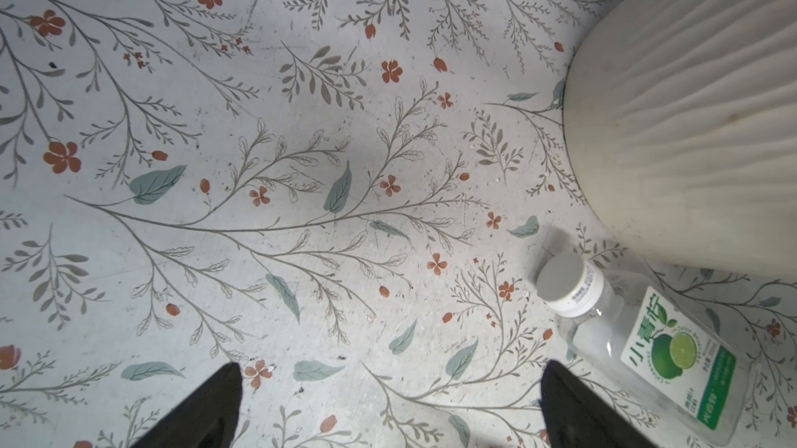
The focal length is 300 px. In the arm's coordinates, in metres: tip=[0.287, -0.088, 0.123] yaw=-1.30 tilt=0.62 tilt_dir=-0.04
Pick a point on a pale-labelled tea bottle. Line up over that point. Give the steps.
Pale-labelled tea bottle: at (628, 329)
Where the gripper would land: (351, 310)
Gap right in the picture ≈ 0.175 m
Gap up in the picture ≈ -0.012 m
Picture right, in the arm's axes = (cos(yaw), sin(yaw)) = (cos(-1.30), sin(-1.30)) = (0.267, -0.964)
Picture up, in the arm's axes = (-sin(yaw), cos(yaw)) = (0.964, 0.267)
Move = gap right * picture right + gap up * picture up = 0.175 * (0.267, -0.964) + (-0.012) * (0.964, 0.267) = (0.035, -0.172) m
Target = tip + move = (0.287, -0.088) + (0.035, -0.172) = (0.322, -0.260) m
Distance to move = sqrt(0.035^2 + (-0.172)^2) = 0.176 m
Lined up already (within 0.02 m)? 0.176 >= 0.02, so no
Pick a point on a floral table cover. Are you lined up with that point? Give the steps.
Floral table cover: at (265, 174)
Where the gripper would land: (351, 310)
Gap right in the picture ≈ -0.058 m
Gap up in the picture ≈ 0.083 m
Picture right, in the arm's axes = (cos(yaw), sin(yaw)) = (cos(-1.30), sin(-1.30)) = (0.267, -0.964)
Picture up, in the arm's axes = (-sin(yaw), cos(yaw)) = (0.964, 0.267)
Move = gap right * picture right + gap up * picture up = -0.058 * (0.267, -0.964) + 0.083 * (0.964, 0.267) = (0.065, 0.078) m
Target = tip + move = (0.287, -0.088) + (0.065, 0.078) = (0.352, -0.010) m
Distance to move = sqrt(0.065^2 + 0.078^2) = 0.102 m
Lined up (within 0.02 m)? 0.102 >= 0.02, so no
